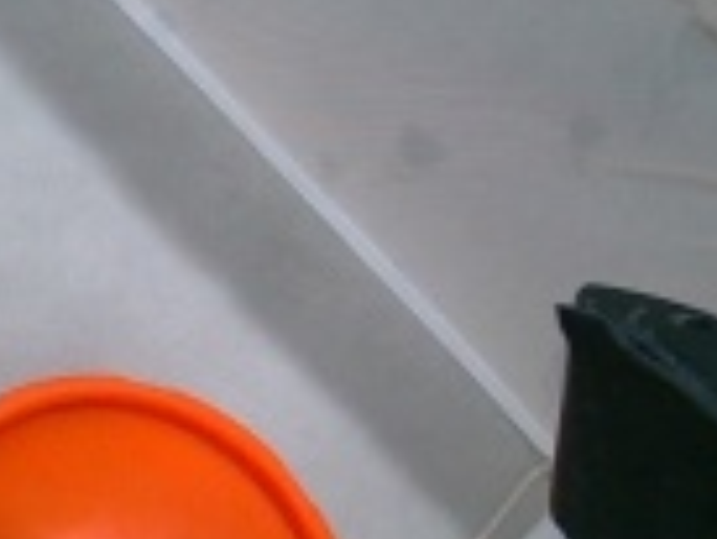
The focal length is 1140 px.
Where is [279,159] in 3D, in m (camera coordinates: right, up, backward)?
(-0.031, 0.042, -0.435)

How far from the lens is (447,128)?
0.393 metres

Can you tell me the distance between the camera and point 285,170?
0.434 m

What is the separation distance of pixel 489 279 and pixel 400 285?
35mm

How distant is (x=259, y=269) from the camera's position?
0.408 m

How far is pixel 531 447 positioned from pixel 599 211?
3.74 inches

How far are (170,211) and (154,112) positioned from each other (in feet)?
0.142

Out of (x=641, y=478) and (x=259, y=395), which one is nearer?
(x=641, y=478)

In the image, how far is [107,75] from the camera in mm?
421

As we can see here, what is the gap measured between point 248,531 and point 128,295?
96mm

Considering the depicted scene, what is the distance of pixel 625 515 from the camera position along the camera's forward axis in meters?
0.095

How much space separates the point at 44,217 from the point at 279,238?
0.087 metres

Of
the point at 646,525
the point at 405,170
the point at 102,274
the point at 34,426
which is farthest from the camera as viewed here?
the point at 405,170

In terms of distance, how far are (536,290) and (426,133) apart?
6.4 cm

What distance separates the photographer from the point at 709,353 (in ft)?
0.300

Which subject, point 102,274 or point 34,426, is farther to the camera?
point 102,274

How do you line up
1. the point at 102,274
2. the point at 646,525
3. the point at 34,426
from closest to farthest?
the point at 646,525
the point at 34,426
the point at 102,274

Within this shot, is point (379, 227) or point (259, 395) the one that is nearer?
point (259, 395)

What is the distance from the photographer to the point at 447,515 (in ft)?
1.293

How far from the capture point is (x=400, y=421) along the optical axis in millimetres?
403

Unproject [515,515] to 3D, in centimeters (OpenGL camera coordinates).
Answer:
(5.1, -8.4, -40.5)

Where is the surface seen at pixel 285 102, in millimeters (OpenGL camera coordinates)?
(-28, 62, -426)

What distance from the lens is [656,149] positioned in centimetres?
35.2
